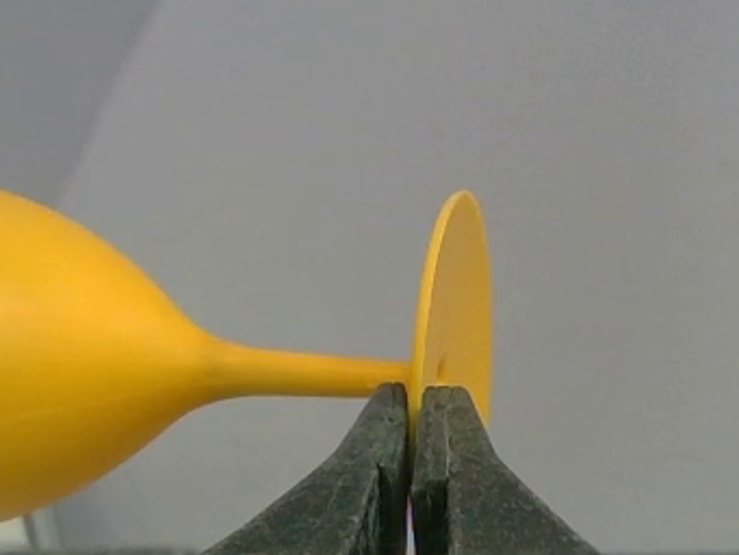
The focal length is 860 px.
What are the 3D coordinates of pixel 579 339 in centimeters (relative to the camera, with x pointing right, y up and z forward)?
(10.1, -3.0, 40.2)

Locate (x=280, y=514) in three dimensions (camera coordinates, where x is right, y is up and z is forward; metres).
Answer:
(-0.009, -0.025, 0.089)

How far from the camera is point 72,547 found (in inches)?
26.32

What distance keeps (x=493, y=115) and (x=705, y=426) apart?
18.0 centimetres

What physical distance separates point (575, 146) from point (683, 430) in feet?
0.46

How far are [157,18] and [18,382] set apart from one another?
0.55m

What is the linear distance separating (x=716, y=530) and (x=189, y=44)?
476mm

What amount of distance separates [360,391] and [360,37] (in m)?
0.36

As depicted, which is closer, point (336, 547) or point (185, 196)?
point (336, 547)

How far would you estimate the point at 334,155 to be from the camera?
0.50 metres

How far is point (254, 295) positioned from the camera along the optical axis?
555 mm

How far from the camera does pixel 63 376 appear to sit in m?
0.16

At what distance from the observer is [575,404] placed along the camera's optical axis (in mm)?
403

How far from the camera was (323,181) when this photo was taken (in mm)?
510

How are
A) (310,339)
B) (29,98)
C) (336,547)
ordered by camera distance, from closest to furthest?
(336,547)
(310,339)
(29,98)

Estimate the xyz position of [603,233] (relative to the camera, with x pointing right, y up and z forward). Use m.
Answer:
(0.109, 0.021, 0.389)

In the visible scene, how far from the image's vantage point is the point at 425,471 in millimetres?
102

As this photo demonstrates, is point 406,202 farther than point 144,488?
No

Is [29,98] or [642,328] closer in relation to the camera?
[642,328]

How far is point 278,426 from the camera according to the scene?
1.743ft

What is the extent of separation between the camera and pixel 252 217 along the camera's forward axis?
0.56 meters

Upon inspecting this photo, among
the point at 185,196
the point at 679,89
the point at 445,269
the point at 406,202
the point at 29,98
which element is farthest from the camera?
the point at 29,98

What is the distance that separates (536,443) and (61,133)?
48.8 cm
